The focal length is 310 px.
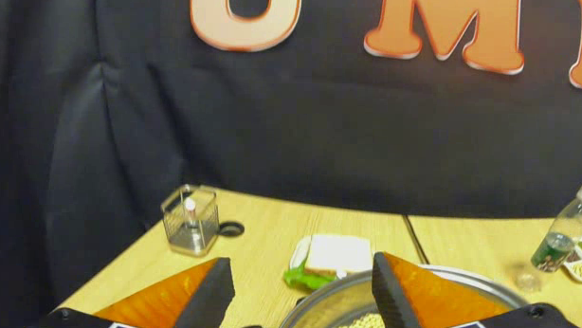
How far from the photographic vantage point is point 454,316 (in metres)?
0.077

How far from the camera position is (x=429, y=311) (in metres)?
0.083

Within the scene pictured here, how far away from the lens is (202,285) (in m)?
0.106

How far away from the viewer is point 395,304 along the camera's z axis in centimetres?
9.3

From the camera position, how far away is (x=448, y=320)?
0.075m

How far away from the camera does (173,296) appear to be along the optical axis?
0.096m

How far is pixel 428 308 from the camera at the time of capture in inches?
3.33
